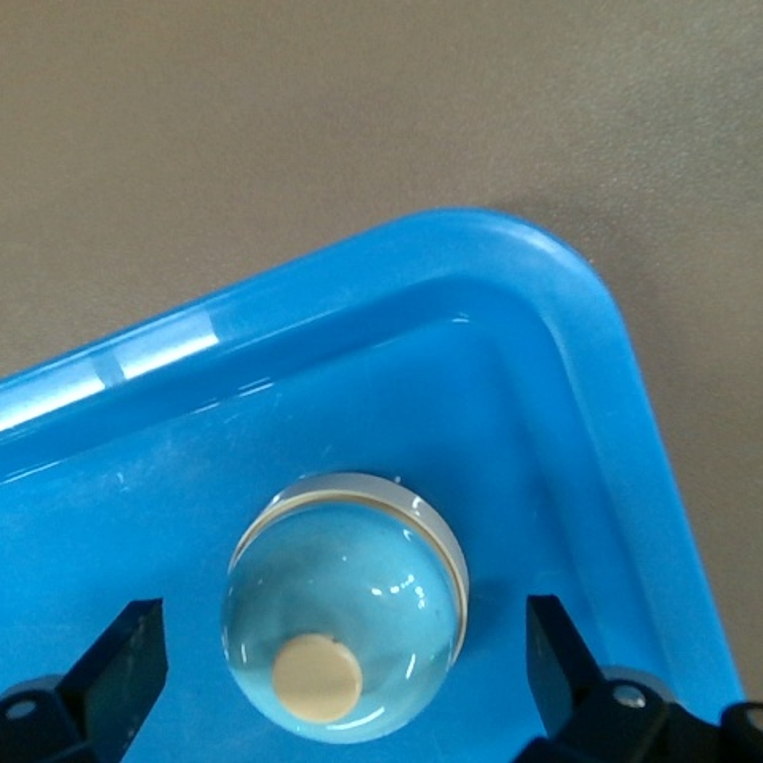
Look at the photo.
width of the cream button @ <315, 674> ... 2 cm
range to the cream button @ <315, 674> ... 13 cm
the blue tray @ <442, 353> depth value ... 16 cm
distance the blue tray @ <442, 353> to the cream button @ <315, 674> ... 8 cm
